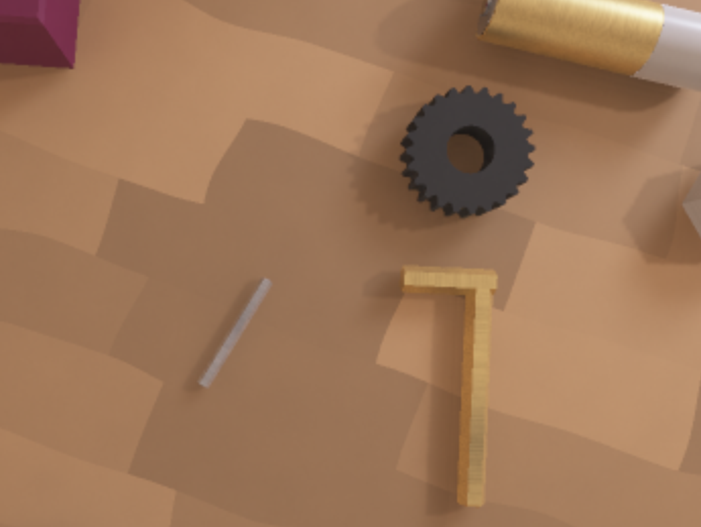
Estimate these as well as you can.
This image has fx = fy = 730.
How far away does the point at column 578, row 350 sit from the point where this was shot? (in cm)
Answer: Roughly 24.3 cm
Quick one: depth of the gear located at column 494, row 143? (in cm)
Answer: Roughly 23.3 cm
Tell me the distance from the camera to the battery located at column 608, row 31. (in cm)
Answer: Roughly 23.0 cm
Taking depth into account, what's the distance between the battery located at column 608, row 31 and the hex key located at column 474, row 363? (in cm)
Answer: Roughly 10.3 cm
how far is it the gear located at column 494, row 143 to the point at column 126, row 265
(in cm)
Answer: Roughly 11.9 cm
